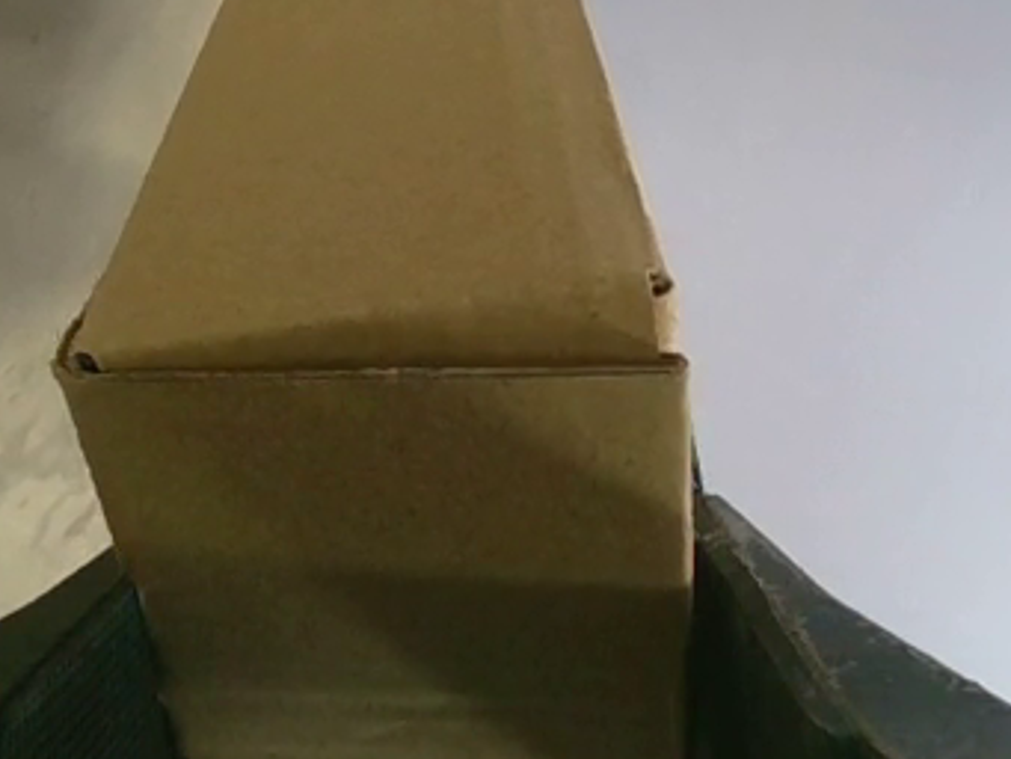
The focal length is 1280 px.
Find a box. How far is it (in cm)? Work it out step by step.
Pixel: (375, 375)
Opposite edges: (88, 453), (685, 405)
Size in the image = sqrt((685 - 88)^2 + (453 - 405)^2) = 599 px
Physical size: about 4.8 cm
Distance = focal length * physical size / size in the image = 1280 * 4.8 / 599 = 10.3 cm
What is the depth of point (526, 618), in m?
0.110
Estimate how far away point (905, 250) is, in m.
0.761
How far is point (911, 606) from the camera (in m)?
0.745
